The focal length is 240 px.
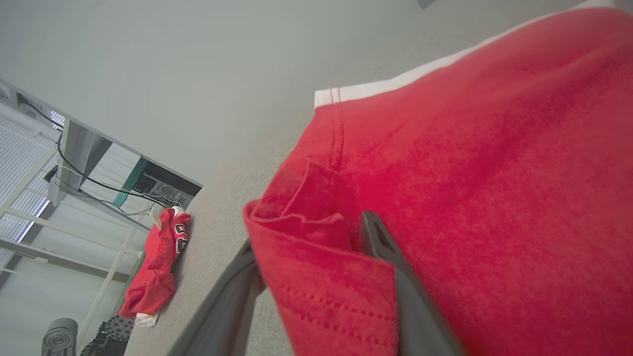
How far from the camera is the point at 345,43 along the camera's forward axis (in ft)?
1.730

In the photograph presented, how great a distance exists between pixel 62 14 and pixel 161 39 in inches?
9.37

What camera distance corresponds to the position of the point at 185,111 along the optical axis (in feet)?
2.383

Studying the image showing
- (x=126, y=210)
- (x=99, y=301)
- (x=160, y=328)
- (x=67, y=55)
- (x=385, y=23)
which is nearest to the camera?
(x=160, y=328)

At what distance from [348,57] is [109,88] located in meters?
0.686

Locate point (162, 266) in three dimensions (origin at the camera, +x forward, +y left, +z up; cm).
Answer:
(33.4, 21.2, -9.6)

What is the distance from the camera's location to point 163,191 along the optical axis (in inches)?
52.51

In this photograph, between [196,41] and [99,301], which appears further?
[99,301]

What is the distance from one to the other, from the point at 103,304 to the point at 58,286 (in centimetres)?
30.2

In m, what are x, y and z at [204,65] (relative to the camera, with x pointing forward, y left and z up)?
(0.604, 0.280, 0.330)

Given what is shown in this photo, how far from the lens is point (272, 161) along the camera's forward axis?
0.288 metres

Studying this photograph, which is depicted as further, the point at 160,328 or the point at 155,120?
the point at 155,120

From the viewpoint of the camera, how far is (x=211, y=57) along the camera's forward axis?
0.586m

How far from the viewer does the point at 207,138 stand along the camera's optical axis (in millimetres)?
807

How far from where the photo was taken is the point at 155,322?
0.329 meters

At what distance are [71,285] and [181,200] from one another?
112.1 centimetres

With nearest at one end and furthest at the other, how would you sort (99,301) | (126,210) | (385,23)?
(385,23) < (126,210) < (99,301)

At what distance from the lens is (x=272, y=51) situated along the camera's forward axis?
0.560m

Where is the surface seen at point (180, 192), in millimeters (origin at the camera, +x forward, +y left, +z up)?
(1389, 777, 26)

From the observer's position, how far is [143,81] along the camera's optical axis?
25.91 inches

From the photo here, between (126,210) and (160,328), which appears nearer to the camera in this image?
(160,328)

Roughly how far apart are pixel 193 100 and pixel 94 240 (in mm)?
1815

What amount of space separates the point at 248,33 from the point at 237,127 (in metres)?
0.281
